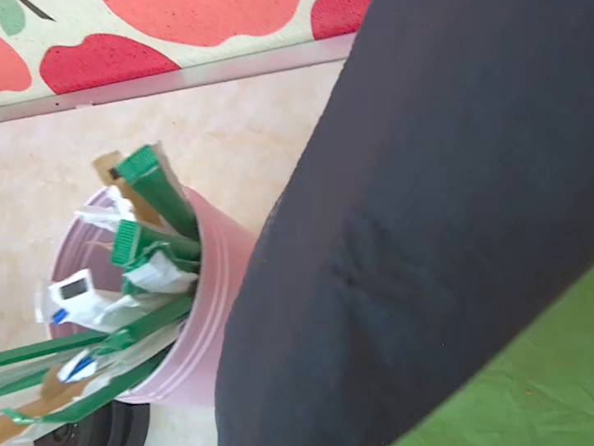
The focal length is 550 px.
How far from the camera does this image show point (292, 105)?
1.486ft

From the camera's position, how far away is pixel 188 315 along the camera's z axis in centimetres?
24.2

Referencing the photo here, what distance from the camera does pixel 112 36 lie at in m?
0.519

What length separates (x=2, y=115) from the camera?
66.5 centimetres

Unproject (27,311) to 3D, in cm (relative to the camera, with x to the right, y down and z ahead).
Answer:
(-26.2, 7.9, 51.3)

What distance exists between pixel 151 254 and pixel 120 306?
0.022 m

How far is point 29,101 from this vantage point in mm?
649

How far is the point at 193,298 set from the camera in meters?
0.245

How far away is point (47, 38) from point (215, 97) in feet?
0.652

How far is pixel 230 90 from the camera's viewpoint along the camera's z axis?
1.599 ft

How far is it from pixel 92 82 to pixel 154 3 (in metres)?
0.168

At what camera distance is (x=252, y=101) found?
47.2 cm

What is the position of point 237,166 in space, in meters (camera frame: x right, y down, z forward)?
(-0.052, -0.047, 0.459)

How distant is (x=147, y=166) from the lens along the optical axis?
19.4 centimetres

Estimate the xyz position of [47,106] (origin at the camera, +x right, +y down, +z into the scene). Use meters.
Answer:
(-0.300, -0.132, 0.626)
